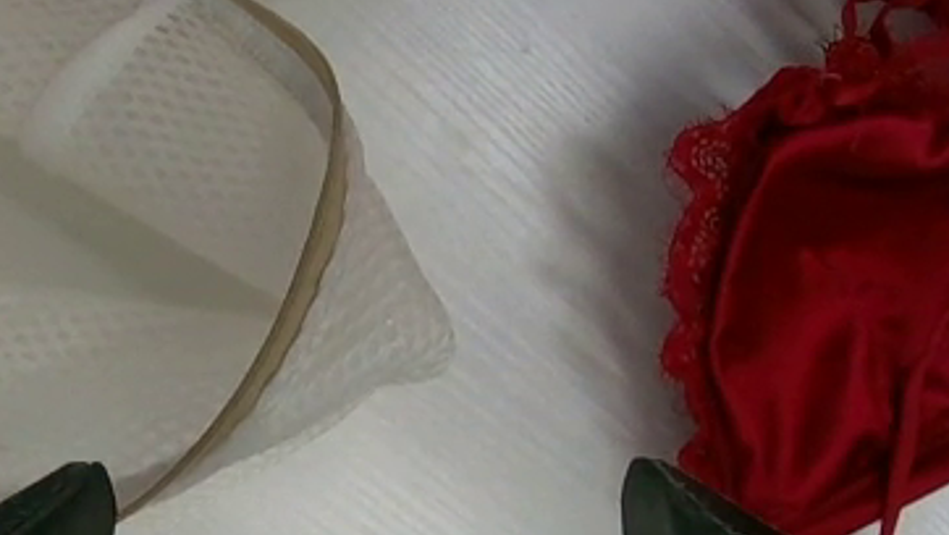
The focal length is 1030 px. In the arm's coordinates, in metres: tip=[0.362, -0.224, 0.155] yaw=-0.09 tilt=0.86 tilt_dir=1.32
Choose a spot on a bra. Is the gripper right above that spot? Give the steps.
Bra: at (929, 239)
Spot straight below the gripper: (307, 440)
Offset right in the picture ~ 0.182 m
Offset up in the picture ~ 0.048 m
Picture right, in the arm's axes = (cos(yaw), sin(yaw)) = (cos(-0.09), sin(-0.09)) = (0.996, -0.090)
Picture up, in the arm's axes = (-sin(yaw), cos(yaw)) = (0.090, 0.996)
Move = offset right * picture right + offset up * picture up = 0.182 * (0.996, -0.090) + 0.048 * (0.090, 0.996) = (0.186, 0.031) m
Goal = tip + move = (0.362, -0.224) + (0.186, 0.031) = (0.548, -0.193) m
Distance to move = sqrt(0.186**2 + 0.031**2) = 0.189 m
Lined up (within 0.02 m)? 0.189 >= 0.02, so no
